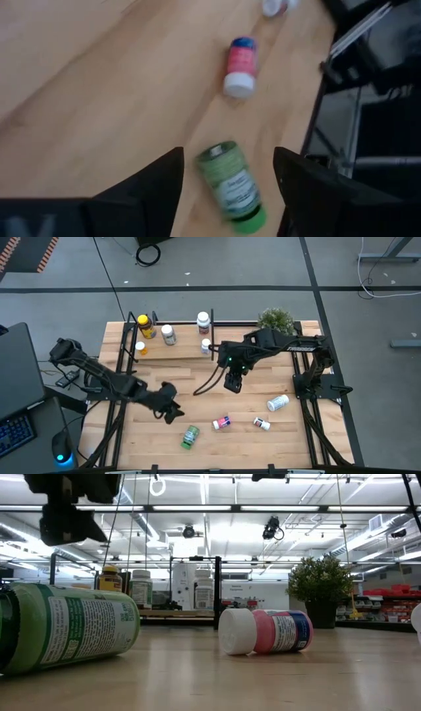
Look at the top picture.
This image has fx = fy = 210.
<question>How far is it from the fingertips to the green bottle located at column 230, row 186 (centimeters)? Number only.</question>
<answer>12.3</answer>
